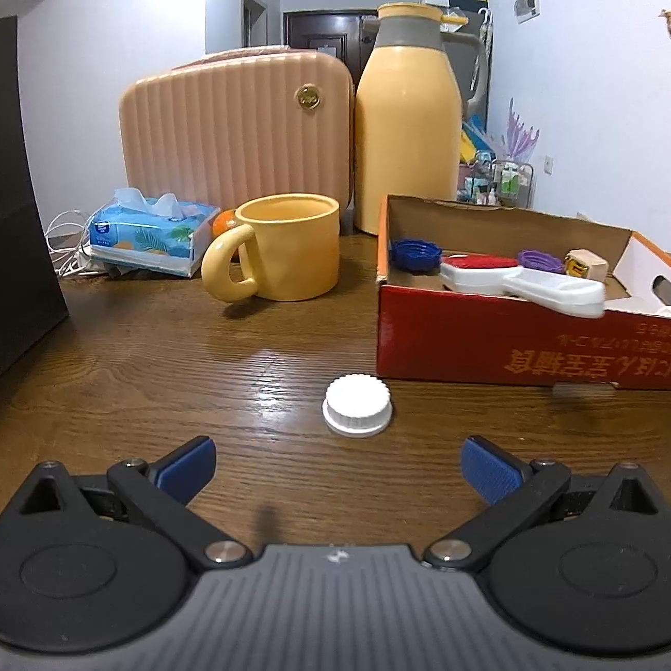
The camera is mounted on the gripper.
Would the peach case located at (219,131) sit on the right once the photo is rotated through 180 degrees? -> Yes
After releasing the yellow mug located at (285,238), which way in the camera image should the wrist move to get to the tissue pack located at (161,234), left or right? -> Left
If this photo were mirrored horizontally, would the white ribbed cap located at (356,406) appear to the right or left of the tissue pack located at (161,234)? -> Left
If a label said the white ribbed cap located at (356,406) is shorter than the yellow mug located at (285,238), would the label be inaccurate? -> No
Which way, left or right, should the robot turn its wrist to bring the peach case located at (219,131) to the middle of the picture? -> Left
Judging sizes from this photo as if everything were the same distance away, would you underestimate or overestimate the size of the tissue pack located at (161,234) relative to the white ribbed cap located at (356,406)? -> Underestimate
